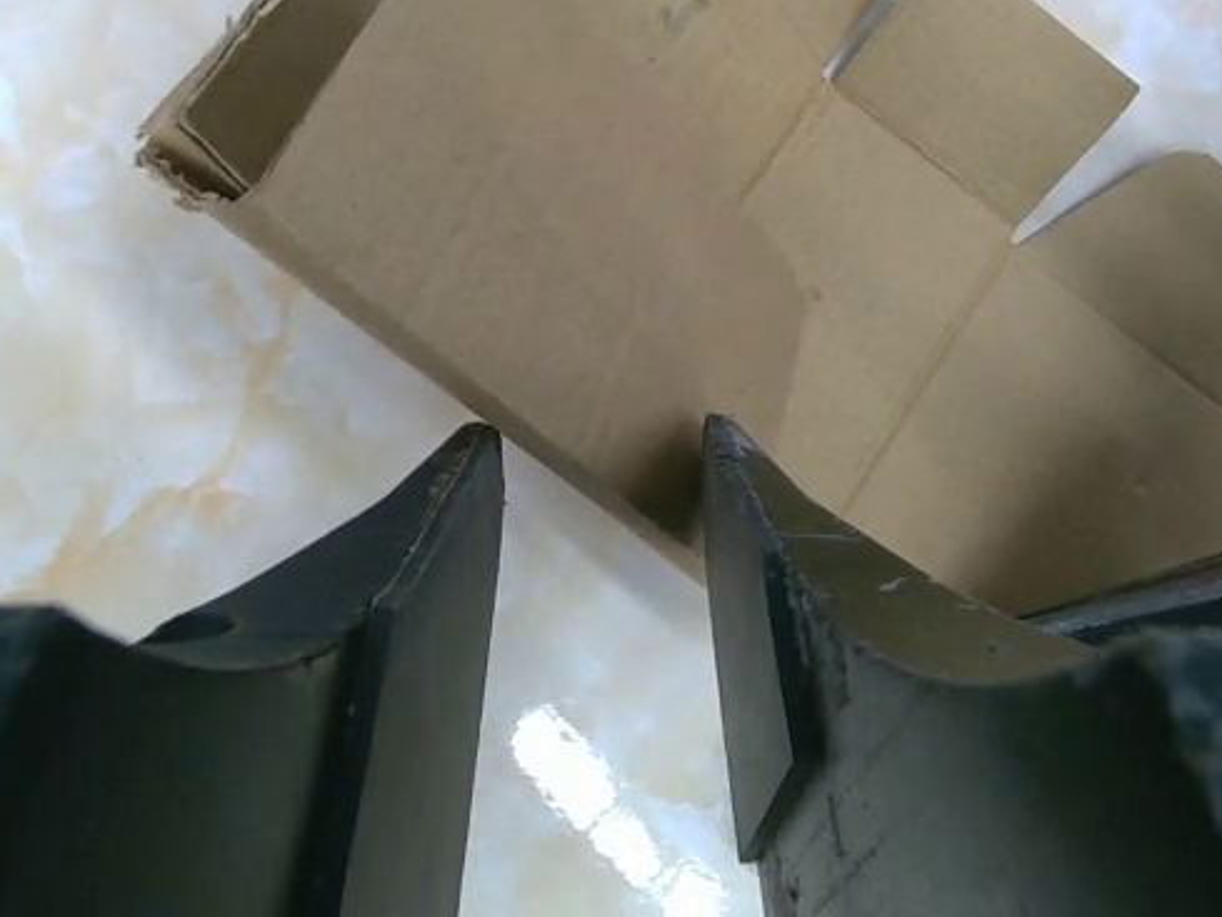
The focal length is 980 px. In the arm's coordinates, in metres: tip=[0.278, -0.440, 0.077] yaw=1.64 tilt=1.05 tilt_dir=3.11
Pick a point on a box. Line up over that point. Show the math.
Box: at (983, 381)
Going straight down, the gripper lands at: (597, 445)
Offset right in the picture ≈ 0.098 m
Offset up in the picture ≈ 0.017 m
Picture right, in the arm's axes = (cos(yaw), sin(yaw)) = (cos(1.64), sin(1.64)) = (-0.069, 0.998)
Picture up, in the arm's axes = (-sin(yaw), cos(yaw)) = (-0.998, -0.069)
Move = offset right * picture right + offset up * picture up = 0.098 * (-0.069, 0.998) + 0.017 * (-0.998, -0.069) = (-0.024, 0.097) m
Target = tip + move = (0.278, -0.440) + (-0.024, 0.097) = (0.254, -0.343) m
Length of the move = sqrt((-0.024)^2 + 0.097^2) = 0.100 m
Lined up before moving (within 0.02 m)? 0.100 >= 0.02, so no
